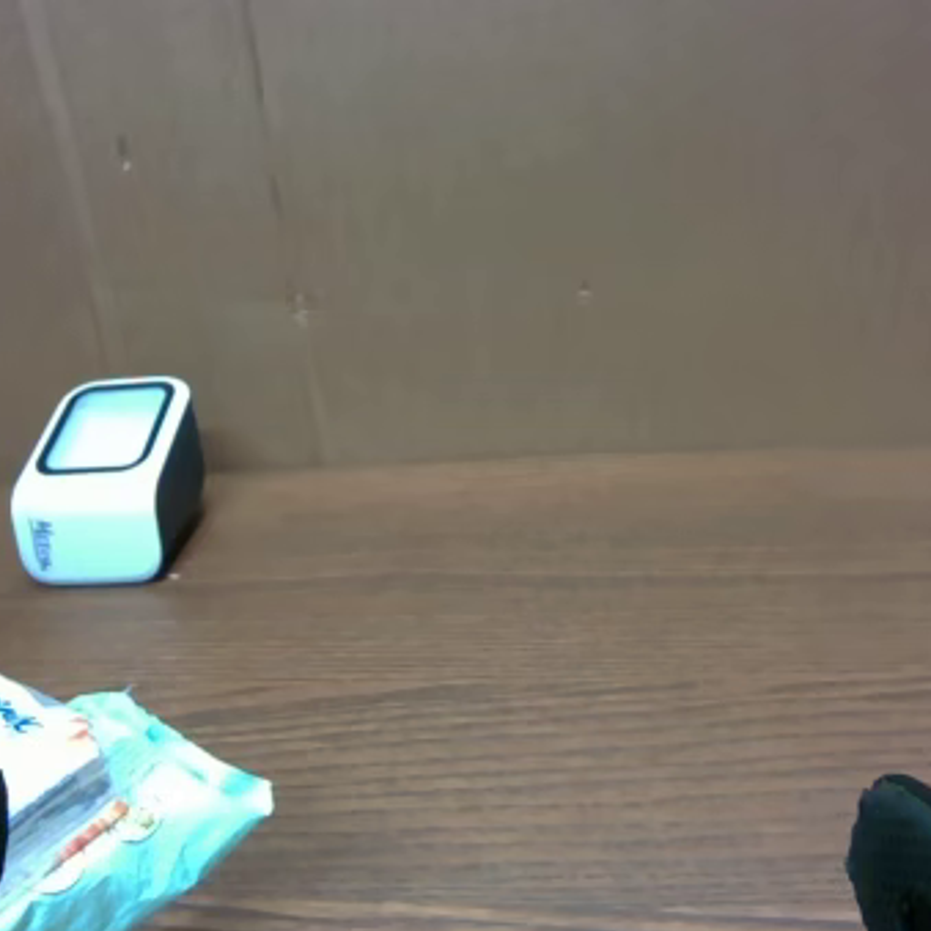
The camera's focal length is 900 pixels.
From the fingertips, the distance to the soft green packet comes to 13 cm.
